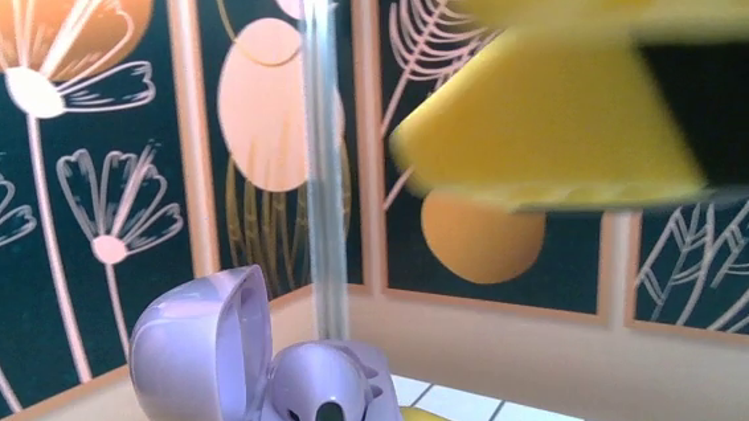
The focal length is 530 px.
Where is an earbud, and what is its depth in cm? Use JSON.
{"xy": [320, 392], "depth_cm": 6.4}
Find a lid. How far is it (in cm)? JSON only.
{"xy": [200, 354], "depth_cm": 6.2}
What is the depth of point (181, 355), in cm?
6.3
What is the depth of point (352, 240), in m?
0.87
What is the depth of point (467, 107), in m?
0.11
